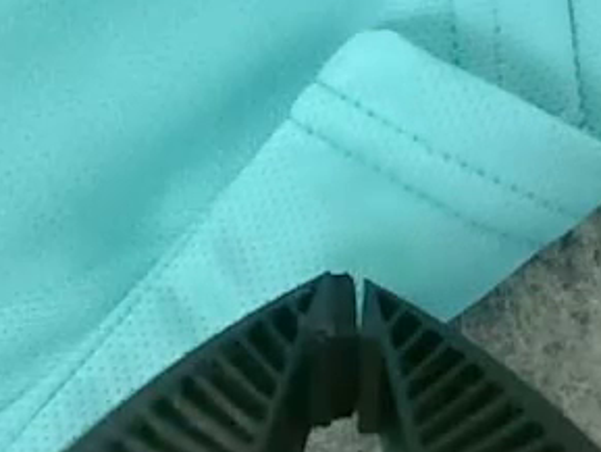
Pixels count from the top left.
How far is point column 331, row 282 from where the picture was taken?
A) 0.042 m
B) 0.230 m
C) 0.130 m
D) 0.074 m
C)
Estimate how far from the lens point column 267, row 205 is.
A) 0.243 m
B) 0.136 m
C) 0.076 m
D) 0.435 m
B)
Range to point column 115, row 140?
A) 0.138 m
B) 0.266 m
A)
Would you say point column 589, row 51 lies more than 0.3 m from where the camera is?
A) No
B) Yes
A)
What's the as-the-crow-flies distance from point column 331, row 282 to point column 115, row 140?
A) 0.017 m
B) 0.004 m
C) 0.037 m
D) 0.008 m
C)
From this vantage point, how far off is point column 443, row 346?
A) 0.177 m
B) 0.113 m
B)
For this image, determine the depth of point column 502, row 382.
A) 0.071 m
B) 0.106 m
B)
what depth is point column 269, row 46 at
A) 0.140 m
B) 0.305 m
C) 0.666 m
A)
